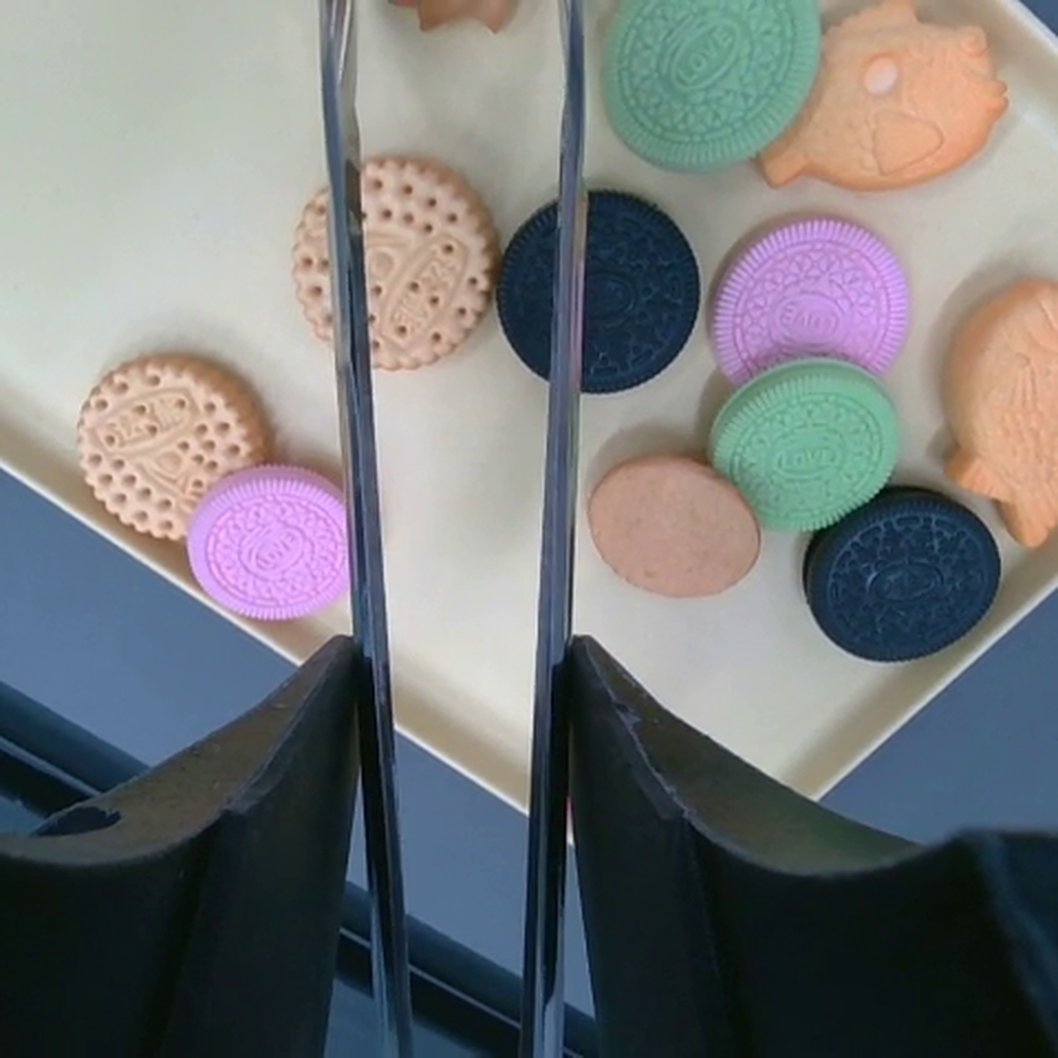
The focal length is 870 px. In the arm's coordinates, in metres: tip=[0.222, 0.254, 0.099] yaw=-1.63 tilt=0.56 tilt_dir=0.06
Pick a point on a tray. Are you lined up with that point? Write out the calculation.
Tray: at (40, 192)
Spot straight below the gripper: (490, 511)
Offset right in the image ≈ -0.111 m
Offset up in the image ≈ 0.079 m
Image right, in the arm's axes = (cos(yaw), sin(yaw)) = (cos(-1.63), sin(-1.63)) = (-0.059, -0.998)
Image up, in the arm's axes = (-sin(yaw), cos(yaw)) = (0.998, -0.059)
Move = offset right · image right + offset up · image up = -0.111 · (-0.059, -0.998) + 0.079 · (0.998, -0.059) = (0.085, 0.106) m
New position = tip + move = (0.222, 0.254) + (0.085, 0.106) = (0.307, 0.360) m
Distance to move = √(0.085² + 0.106²) = 0.136 m
Lined up (within 0.02 m)? 0.136 ≥ 0.02, so no
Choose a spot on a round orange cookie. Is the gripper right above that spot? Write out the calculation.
Round orange cookie: at (168, 424)
Spot straight below the gripper: (490, 511)
Offset right in the image ≈ -0.081 m
Offset up in the image ≈ 0.024 m
Image right, in the arm's axes = (cos(yaw), sin(yaw)) = (cos(-1.63), sin(-1.63)) = (-0.059, -0.998)
Image up, in the arm's axes = (-sin(yaw), cos(yaw)) = (0.998, -0.059)
Move = offset right · image right + offset up · image up = -0.081 · (-0.059, -0.998) + 0.024 · (0.998, -0.059) = (0.029, 0.079) m
New position = tip + move = (0.222, 0.254) + (0.029, 0.079) = (0.251, 0.333) m
Distance to move = √(0.029² + 0.079²) = 0.084 m
Lined up (within 0.02 m)? 0.084 ≥ 0.02, so no
